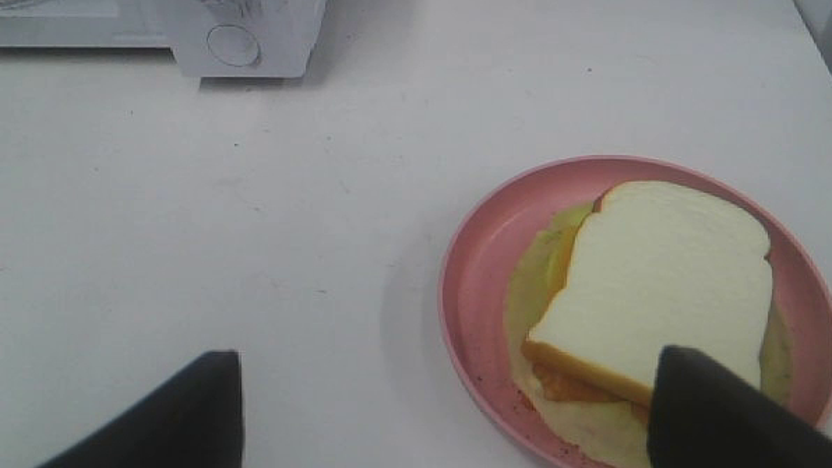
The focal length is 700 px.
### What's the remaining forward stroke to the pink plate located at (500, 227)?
298 millimeters.

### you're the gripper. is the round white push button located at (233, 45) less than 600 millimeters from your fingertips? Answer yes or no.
Yes.

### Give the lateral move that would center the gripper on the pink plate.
Right 40 millimeters.

